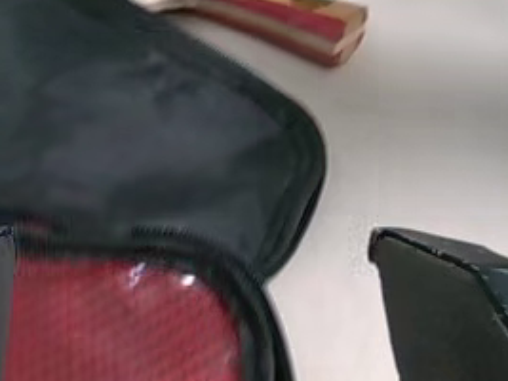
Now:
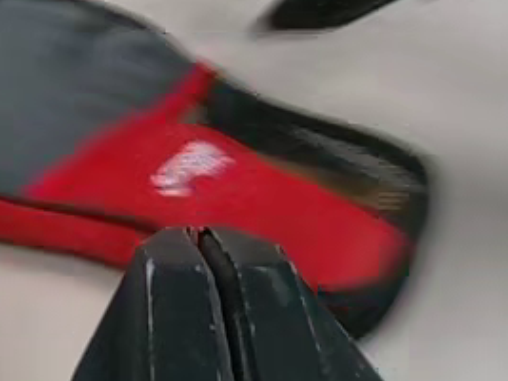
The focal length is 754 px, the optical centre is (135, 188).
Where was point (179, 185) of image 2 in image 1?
moved
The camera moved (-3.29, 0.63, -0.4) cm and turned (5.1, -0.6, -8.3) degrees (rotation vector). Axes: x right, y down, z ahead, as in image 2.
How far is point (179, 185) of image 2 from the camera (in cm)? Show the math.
In image 1: it moved, so can't triangulate
Depth by eye: about 27.8 cm
